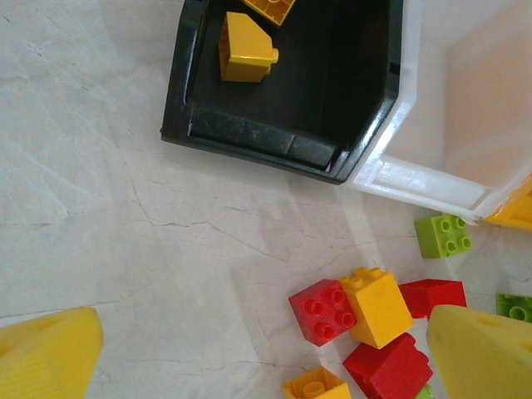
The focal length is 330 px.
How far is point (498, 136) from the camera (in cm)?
24.0
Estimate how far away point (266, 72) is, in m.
0.23
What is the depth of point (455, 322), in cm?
8.1
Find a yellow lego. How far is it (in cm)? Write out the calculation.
Position in the image: (383, 316)
Opposite edges: (356, 269), (388, 342)
Span in the image = sqrt((388 - 356)^2 + (342 - 269)^2) = 80 px
Real span: about 5.1 cm
Depth = focal length * real span / span in the image = 330 * 5.1 / 80 = 21.0 cm
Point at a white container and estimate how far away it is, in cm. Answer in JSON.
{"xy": [451, 154], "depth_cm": 27.8}
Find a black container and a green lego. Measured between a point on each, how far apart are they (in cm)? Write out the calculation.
Black container: at (309, 120), depth: about 24.7 cm
Green lego: at (442, 234), depth: about 25.0 cm
Difference across the image: about 13.5 cm
Depth difference = 25.0 - 24.7 = 0.3 cm
Straight-line distance = sqrt(difference across the image^2 + depth difference^2) = sqrt(13.5^2 + 0.3^2) = 13.5 cm
